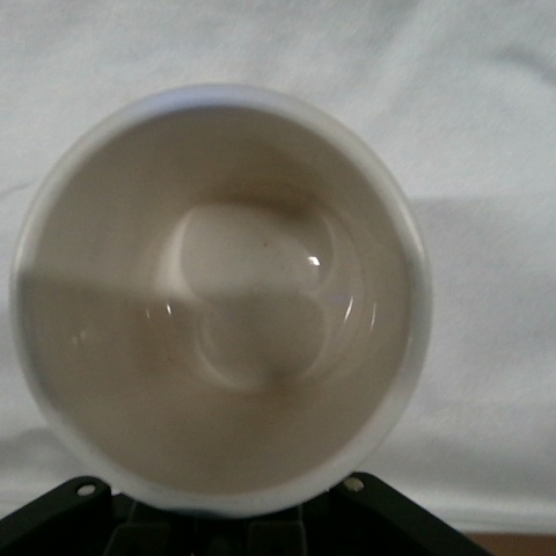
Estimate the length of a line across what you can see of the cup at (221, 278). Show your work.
Real size ≈ 9.8 cm
Edge pixels: (221, 85), (221, 516)
Apparent size = 516 − 85 = 431 px
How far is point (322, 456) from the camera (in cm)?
10.4
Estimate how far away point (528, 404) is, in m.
0.202
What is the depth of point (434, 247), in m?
0.209
